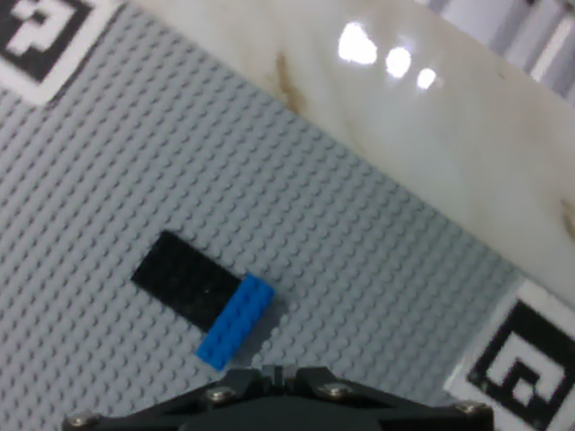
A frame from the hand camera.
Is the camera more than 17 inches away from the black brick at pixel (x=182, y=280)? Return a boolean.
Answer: false
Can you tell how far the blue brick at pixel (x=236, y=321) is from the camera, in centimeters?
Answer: about 30.5 centimeters
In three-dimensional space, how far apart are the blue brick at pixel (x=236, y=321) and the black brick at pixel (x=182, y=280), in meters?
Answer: about 0.034 meters
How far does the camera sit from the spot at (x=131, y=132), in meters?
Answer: about 0.314 meters
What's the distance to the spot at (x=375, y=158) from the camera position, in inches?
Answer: about 12.6 inches
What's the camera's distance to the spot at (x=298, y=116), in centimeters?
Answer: about 31.8 centimeters
